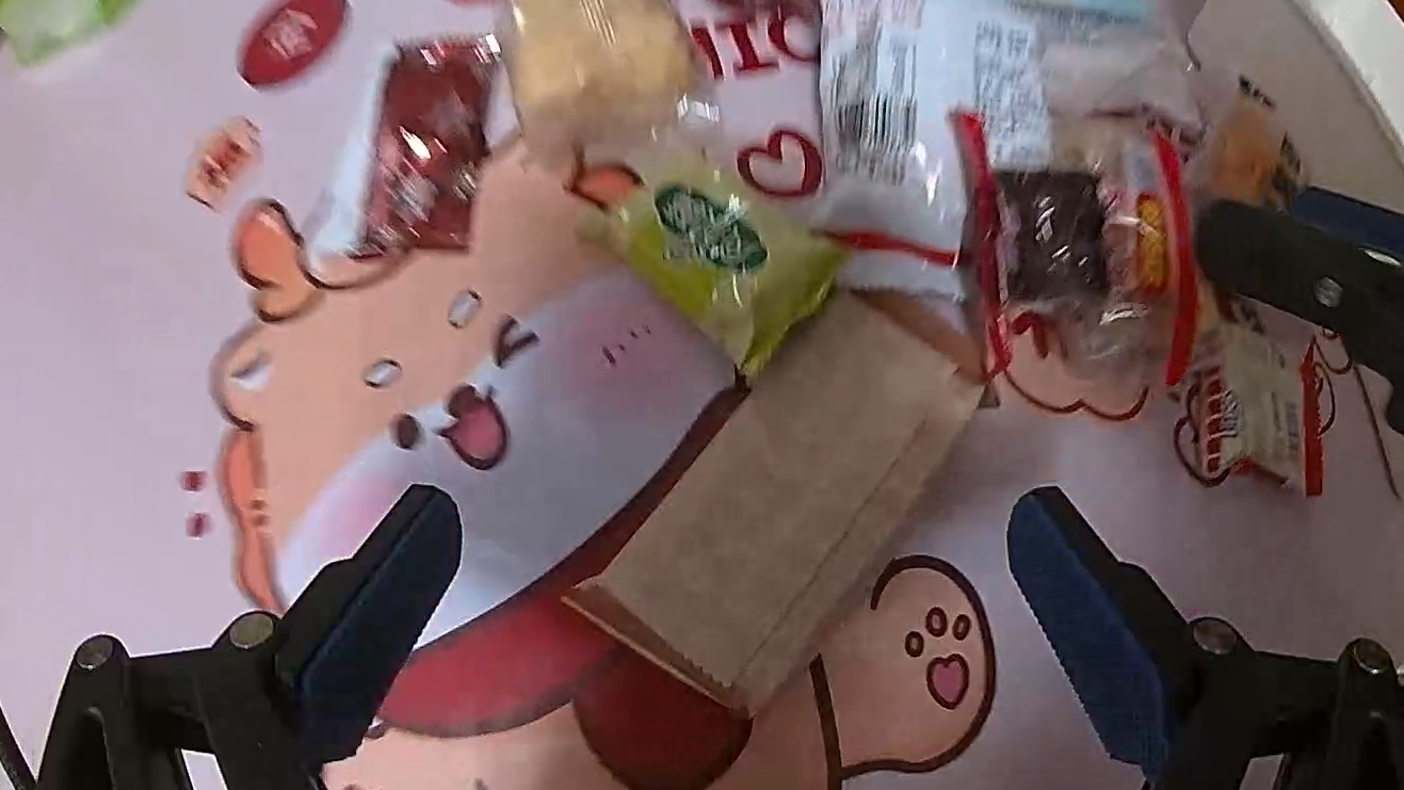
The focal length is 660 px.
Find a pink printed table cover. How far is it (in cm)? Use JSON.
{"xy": [177, 404], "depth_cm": 16.1}
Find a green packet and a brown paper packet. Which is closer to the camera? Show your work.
Green packet: at (728, 260), depth: about 17.8 cm
Brown paper packet: at (728, 587), depth: about 15.2 cm
Comparison: 15.2 < 17.8
Closer to the camera: brown paper packet
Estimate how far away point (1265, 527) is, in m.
0.187
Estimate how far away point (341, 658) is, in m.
0.066
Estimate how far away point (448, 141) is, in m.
0.197
